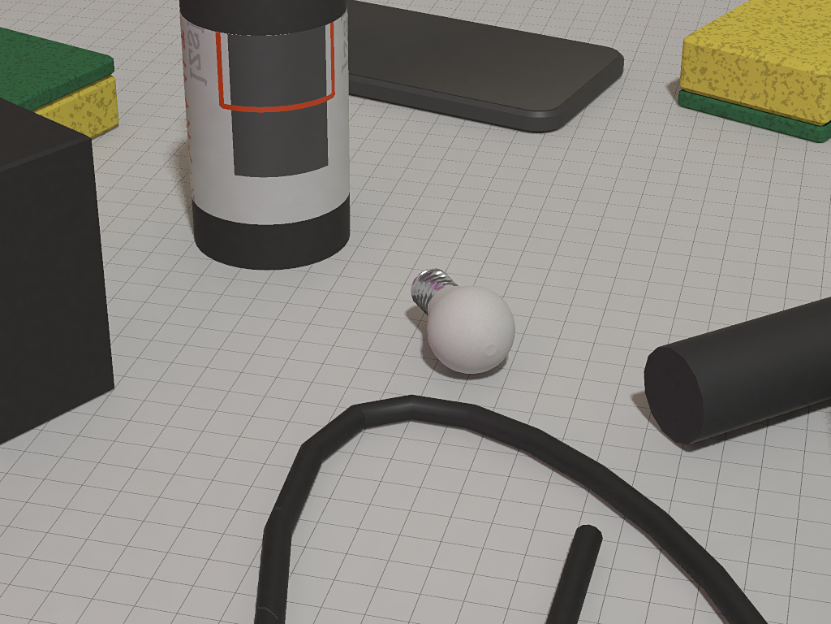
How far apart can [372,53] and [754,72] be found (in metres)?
0.141

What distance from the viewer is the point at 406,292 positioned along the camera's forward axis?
0.499 meters

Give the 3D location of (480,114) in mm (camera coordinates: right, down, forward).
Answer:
(23, -69, 604)

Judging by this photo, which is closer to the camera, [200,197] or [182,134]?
[200,197]

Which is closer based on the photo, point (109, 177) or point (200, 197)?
point (200, 197)

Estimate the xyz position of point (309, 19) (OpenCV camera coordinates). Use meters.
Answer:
(-0.029, -0.081, 0.477)

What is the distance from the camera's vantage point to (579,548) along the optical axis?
15.06 inches

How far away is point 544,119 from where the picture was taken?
0.595m

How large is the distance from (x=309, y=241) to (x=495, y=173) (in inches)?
3.44

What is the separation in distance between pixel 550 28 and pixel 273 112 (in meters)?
0.232

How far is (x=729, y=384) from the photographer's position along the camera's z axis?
41.8cm

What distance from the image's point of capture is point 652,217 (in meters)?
0.542

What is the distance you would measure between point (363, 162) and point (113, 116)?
9.1 centimetres

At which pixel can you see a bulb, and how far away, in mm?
(463, 322), 445 mm

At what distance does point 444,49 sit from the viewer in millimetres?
646

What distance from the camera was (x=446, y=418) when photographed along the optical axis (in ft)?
1.423

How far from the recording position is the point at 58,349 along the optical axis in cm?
43.1

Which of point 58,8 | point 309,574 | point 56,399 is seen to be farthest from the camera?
point 58,8
